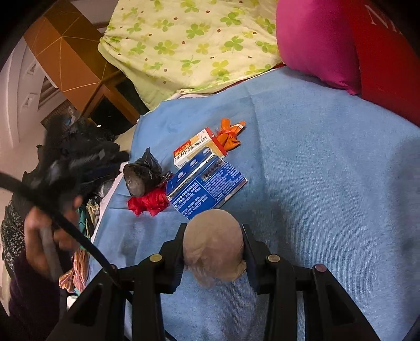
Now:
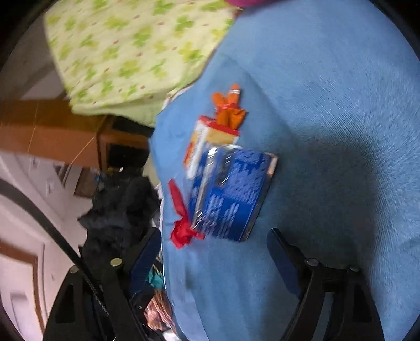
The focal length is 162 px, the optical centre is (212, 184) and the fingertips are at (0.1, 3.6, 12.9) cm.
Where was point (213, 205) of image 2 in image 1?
[191, 189]
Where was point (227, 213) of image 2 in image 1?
[198, 199]
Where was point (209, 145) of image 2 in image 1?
[210, 151]
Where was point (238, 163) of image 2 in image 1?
[222, 171]
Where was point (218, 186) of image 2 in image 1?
[202, 178]
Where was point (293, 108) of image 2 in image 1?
[272, 157]
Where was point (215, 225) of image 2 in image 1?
[184, 204]
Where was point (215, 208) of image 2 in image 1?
[191, 191]
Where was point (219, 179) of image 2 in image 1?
[205, 174]
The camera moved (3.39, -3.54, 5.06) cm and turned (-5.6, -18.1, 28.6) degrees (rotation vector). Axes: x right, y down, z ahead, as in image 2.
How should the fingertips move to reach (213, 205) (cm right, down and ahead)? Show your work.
In image 1: (191, 189)
Lens distortion: small
Corrected for the turn = (191, 189) rotated by (5.6, 18.1, -28.6) degrees = (242, 170)
Disparity in y = 170 - 205 = -35 px
Pixels from centre = 170 - 184 = -14 px
Depth = (focal length × move down - pixels from centre × move ahead) / disparity = (162 × (-3.54) - (-14) × 5.06) / (-35) = (-573.48 - (-70.84)) / (-35) = -502.64 / (-35) = 14.4 cm
Right of the camera = (x - centre x) × depth / focal length = (213 - 212) × 14.4 / 162 = 0.1 cm
Down from the camera = (y - centre y) × depth / focal length = (205 - 184) × 14.4 / 162 = 1.9 cm
From the fingertips = (right, down, depth) - fingertips = (0.1, 1.9, 14.4) - (0.1, 3.6, 12.9) = (0.0, -1.7, 1.5) cm
Is that point where the fingertips would close? no
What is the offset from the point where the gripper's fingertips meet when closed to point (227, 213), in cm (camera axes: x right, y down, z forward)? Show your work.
In image 1: (198, 199)
Lens distortion: small
Corrected for the turn = (198, 199) rotated by (5.6, 18.1, -28.6) degrees = (253, 176)
Disparity in y = 176 - 213 = -37 px
Pixels from centre = 176 - 184 = -8 px
Depth = (focal length × move down - pixels from centre × move ahead) / disparity = (162 × (-3.54) - (-8) × 5.06) / (-37) = (-573.48 - (-40.48)) / (-37) = -533 / (-37) = 14.4 cm
Right of the camera = (x - centre x) × depth / focal length = (227 - 212) × 14.4 / 162 = 1.3 cm
Down from the camera = (y - centre y) × depth / focal length = (213 - 184) × 14.4 / 162 = 2.6 cm
From the fingertips = (right, down, depth) - fingertips = (1.3, 2.6, 14.4) - (0.1, 3.6, 12.9) = (1.2, -1.0, 1.5) cm
Is that point where the fingertips would close? no
